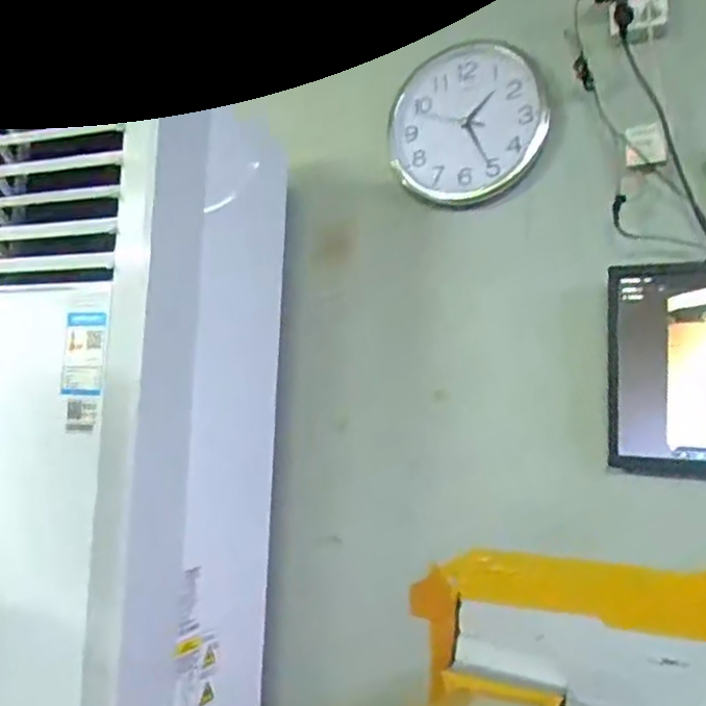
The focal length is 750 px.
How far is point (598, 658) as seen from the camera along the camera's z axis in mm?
1191

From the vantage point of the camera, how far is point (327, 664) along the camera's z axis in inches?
58.21

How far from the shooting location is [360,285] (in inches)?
58.53

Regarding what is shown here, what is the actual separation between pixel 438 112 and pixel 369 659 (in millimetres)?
1071

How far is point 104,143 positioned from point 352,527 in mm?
859

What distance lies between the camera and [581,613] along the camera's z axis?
4.031ft

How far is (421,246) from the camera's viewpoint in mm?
1431

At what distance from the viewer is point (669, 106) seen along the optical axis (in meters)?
1.215

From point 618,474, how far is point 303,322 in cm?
65.5

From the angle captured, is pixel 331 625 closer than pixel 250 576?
No

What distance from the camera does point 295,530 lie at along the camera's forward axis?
4.970 feet

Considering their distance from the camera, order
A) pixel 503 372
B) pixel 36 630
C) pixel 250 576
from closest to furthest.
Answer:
pixel 36 630, pixel 250 576, pixel 503 372

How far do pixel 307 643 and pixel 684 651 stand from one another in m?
0.705

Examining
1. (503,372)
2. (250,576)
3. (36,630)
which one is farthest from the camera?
(503,372)

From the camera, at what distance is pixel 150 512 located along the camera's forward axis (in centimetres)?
96.8

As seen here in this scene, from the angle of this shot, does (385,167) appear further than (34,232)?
Yes

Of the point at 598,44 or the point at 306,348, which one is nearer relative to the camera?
the point at 598,44

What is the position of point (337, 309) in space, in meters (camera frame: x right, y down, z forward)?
(-0.030, -0.087, 1.502)

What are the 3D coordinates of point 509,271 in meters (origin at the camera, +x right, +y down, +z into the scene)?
(0.281, -0.146, 1.341)

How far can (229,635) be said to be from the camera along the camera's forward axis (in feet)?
3.694

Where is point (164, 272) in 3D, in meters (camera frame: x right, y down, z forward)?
(-0.251, -0.107, 0.997)

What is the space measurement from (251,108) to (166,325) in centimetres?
37.5

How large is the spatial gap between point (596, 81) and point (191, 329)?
0.798m
